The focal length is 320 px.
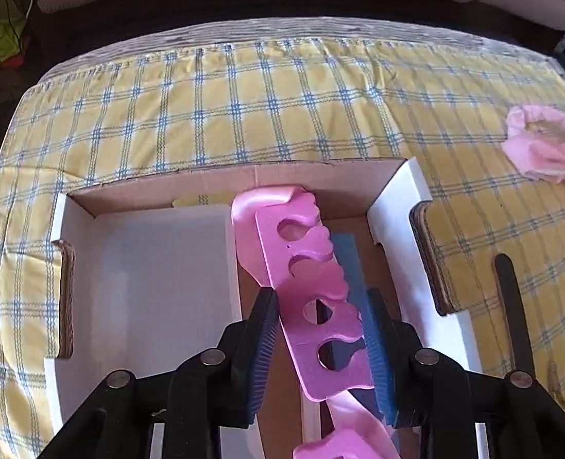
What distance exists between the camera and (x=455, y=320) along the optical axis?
4.54 inches

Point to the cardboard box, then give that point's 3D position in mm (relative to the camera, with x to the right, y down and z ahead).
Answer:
(141, 277), at (-66, 22, 136)

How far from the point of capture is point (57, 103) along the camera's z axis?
23.1 centimetres

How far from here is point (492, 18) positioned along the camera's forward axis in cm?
70.3

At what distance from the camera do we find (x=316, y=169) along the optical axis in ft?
0.475

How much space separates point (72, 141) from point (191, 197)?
15.5cm

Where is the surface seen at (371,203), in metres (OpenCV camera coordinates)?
(0.051, -0.015, 0.179)

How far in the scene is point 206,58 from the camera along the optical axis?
0.257m

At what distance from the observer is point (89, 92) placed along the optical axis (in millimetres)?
238

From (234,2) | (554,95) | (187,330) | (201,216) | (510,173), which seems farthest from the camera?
(234,2)

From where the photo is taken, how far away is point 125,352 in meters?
0.122

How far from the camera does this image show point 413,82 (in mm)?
255

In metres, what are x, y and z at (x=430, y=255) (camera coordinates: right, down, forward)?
(0.070, 0.013, 0.139)

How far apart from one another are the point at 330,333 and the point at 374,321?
0.034 metres

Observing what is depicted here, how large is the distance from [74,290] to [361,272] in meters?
0.149

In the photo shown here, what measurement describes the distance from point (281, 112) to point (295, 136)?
2.6 centimetres

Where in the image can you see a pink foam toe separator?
(316, 293)

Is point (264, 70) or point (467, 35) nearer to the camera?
point (264, 70)

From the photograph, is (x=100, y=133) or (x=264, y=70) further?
(x=264, y=70)
